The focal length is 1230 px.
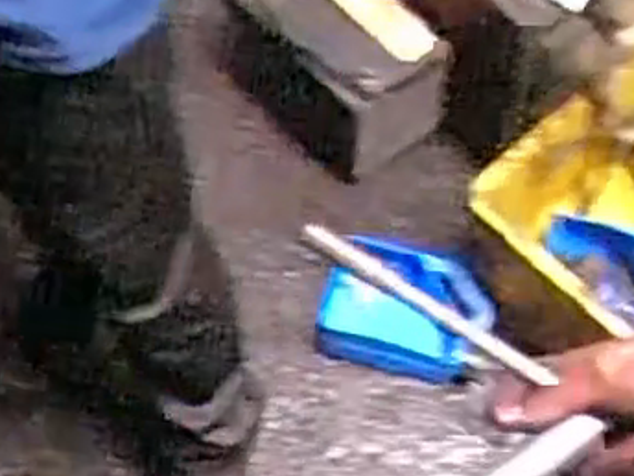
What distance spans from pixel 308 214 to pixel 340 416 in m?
0.389

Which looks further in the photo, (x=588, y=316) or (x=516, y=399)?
(x=588, y=316)

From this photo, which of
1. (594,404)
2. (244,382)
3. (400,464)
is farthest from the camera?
(400,464)

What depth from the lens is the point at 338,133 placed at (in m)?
1.807

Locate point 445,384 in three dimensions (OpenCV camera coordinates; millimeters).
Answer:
(169, 194, 1632)

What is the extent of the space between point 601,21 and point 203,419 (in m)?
0.723

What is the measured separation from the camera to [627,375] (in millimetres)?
669

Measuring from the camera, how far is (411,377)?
164.5cm

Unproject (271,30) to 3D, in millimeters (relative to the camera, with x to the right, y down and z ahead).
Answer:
(-63, -288, 1718)

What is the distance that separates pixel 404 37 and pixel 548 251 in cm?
37.7

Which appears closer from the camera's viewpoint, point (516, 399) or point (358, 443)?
point (516, 399)

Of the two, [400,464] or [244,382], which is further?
[400,464]

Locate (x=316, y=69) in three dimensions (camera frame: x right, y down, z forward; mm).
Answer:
(-1, -235, 1723)

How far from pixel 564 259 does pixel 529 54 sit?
286 mm

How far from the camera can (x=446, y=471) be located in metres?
1.580

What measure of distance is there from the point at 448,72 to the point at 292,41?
0.226 m

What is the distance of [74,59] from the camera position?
100.2 centimetres

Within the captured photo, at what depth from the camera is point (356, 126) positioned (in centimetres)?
180.8

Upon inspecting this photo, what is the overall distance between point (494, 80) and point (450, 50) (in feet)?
0.247

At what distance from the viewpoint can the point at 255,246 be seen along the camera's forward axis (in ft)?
5.590

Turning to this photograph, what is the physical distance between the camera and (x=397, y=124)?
5.860 feet

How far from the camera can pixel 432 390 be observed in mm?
1633

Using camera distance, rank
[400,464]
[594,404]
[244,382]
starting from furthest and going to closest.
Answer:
[400,464] > [244,382] > [594,404]
